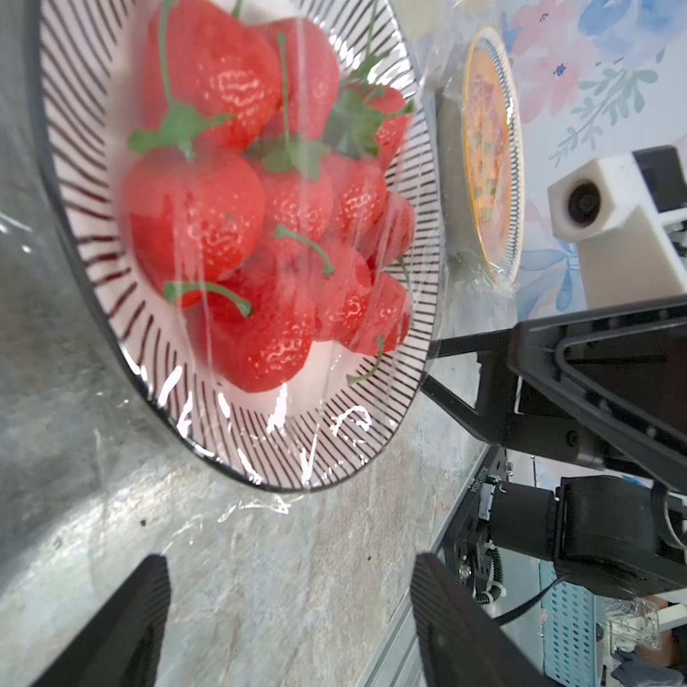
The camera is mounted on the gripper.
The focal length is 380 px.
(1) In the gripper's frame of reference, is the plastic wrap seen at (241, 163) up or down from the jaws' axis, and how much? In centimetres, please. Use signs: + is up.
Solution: +8.3
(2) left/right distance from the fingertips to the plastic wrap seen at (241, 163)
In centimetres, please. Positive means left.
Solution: +1.4
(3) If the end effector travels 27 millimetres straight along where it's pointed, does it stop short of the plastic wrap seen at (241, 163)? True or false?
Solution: true
